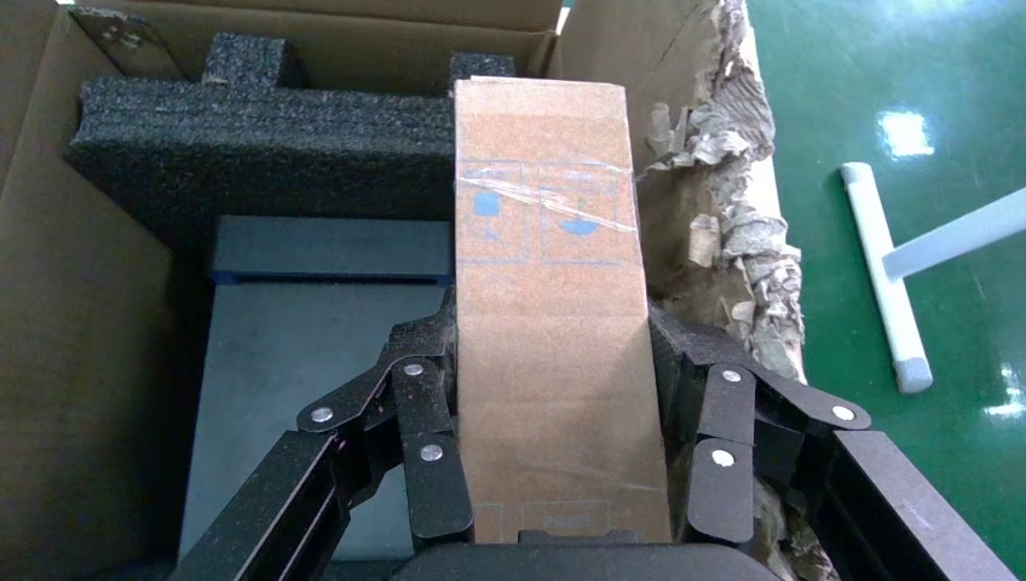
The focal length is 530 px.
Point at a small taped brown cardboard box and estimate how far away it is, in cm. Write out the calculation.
Location: (560, 441)
Edge pixels: (457, 317), (646, 304)
Span in the image = sqrt((646 - 457)^2 + (317 - 304)^2) = 189 px
Real span: about 5.1 cm
Depth = focal length * real span / span in the image = 530 * 5.1 / 189 = 14.3 cm
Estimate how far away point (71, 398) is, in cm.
29.8
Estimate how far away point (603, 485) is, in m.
0.130
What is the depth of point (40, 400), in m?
0.275
